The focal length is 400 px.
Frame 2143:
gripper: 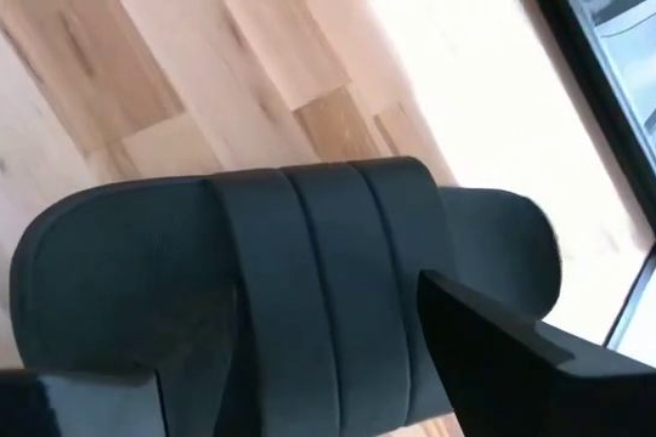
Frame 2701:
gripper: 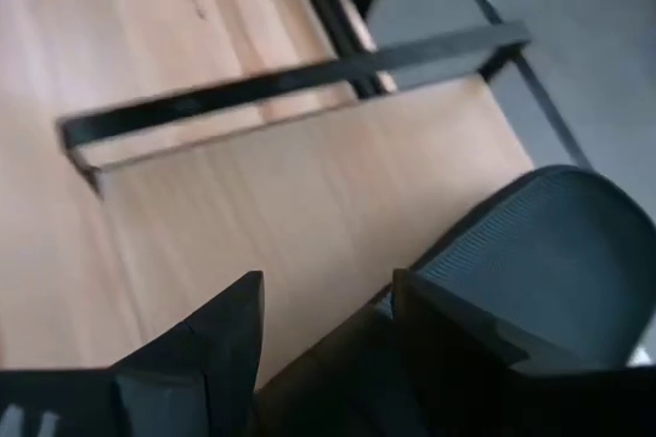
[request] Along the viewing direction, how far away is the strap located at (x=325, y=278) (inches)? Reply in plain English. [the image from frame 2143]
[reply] The picture puts the strap located at (x=325, y=278) at a depth of 4.4 inches.
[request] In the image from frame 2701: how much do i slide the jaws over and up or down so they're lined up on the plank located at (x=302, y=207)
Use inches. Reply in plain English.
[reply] The in-plane displacement between the gripper axis and the plank located at (x=302, y=207) amounts to 0.3 inches to the left and 0.1 inches up.
